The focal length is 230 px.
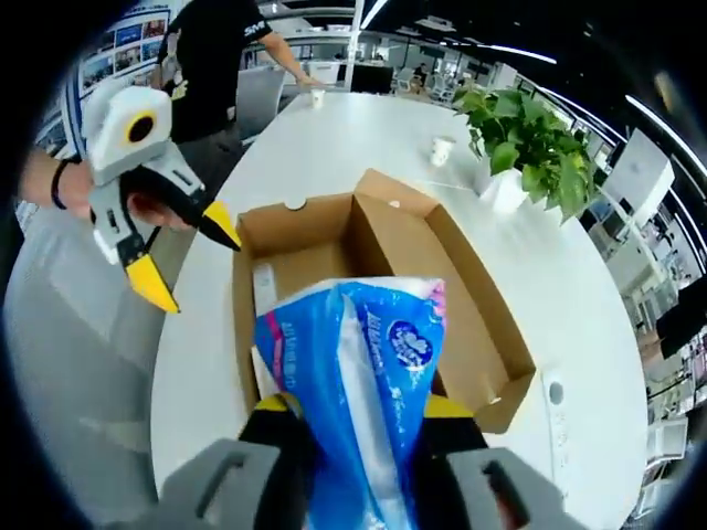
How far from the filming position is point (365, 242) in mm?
279

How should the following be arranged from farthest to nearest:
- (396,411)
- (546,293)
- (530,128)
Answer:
(546,293) → (530,128) → (396,411)

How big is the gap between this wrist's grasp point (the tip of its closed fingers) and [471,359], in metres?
0.144

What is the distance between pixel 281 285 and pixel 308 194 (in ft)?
0.696

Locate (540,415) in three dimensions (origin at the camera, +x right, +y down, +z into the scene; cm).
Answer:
(26.5, 19.8, 23.1)

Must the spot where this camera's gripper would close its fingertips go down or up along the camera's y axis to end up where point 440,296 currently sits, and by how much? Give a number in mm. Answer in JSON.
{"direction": "up", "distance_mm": 50}

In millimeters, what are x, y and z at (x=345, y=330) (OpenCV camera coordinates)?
(-7, 17, 83)

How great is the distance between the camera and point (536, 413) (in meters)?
0.234

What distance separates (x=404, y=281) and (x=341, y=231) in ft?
0.815

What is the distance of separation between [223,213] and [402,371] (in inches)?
7.26

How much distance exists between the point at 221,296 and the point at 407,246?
0.851ft

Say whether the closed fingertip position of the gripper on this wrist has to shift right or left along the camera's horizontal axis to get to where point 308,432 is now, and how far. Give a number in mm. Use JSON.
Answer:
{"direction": "left", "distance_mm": 31}

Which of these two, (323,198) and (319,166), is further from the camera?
(319,166)

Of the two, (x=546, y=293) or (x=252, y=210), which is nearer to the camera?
(x=252, y=210)

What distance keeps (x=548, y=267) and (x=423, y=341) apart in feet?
1.683

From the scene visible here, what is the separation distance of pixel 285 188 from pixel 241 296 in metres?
0.297

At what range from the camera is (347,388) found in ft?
0.233

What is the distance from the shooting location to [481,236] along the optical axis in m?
0.417

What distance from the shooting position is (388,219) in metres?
0.294

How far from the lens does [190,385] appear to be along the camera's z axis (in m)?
0.208

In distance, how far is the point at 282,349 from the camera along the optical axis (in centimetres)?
8.5

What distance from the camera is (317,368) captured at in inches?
2.94

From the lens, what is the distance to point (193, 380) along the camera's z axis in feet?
0.699

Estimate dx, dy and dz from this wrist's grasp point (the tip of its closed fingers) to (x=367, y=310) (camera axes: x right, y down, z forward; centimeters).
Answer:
(-1.0, -4.5, -4.1)

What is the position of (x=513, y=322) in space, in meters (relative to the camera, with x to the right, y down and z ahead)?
(0.192, 0.050, 0.254)

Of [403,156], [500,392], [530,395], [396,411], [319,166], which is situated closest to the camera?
[396,411]

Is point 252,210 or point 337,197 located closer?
point 252,210
